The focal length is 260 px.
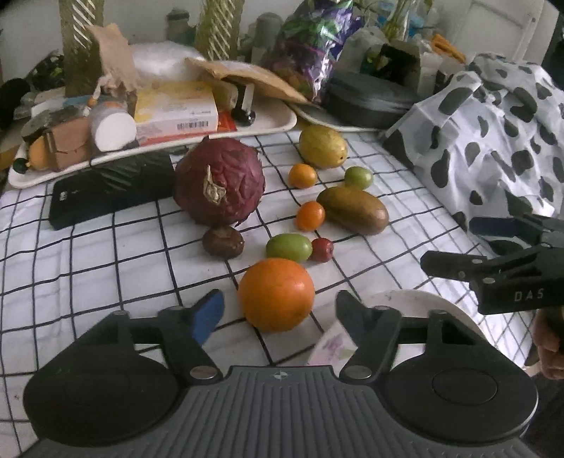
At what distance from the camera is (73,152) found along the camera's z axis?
0.22 metres

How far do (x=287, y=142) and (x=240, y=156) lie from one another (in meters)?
0.16

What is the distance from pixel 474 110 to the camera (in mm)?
344

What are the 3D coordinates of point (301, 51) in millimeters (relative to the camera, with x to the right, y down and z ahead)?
(34, -291, 341)

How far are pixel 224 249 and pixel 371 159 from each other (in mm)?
269

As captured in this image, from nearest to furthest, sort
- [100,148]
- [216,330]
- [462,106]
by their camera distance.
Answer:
[216,330] < [100,148] < [462,106]

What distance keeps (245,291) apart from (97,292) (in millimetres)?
125

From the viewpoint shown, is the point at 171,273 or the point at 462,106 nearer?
the point at 171,273

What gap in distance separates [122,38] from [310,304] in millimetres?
429

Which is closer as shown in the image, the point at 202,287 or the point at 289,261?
the point at 289,261

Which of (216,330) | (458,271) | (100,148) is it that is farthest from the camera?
(100,148)

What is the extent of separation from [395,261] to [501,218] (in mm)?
123

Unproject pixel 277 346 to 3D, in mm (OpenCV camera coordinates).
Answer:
(-2, 81, 179)

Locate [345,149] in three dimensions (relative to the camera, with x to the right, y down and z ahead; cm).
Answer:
(7.9, -10.2, 29.8)

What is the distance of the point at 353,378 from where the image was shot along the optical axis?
5.8 cm

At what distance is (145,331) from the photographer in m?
0.08

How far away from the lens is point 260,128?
1.137 ft

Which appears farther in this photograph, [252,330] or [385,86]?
[385,86]

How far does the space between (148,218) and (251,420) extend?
221 millimetres

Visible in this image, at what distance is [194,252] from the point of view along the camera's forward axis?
0.698ft

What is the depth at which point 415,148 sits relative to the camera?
14.54 inches

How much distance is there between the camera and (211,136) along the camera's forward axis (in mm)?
299

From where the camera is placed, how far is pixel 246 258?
22.0 cm
